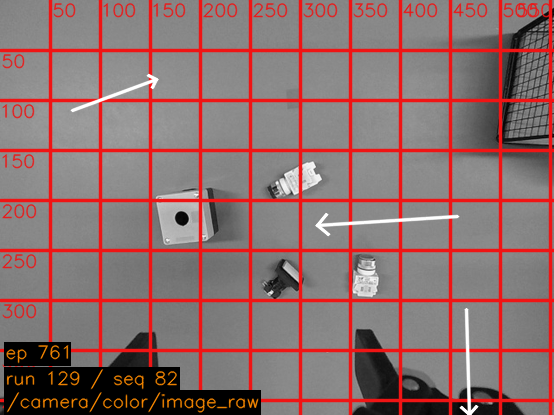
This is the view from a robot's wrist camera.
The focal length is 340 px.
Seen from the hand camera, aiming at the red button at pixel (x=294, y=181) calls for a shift up.
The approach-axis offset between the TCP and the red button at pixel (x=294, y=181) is 14.3 inches.
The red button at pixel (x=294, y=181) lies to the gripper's right.
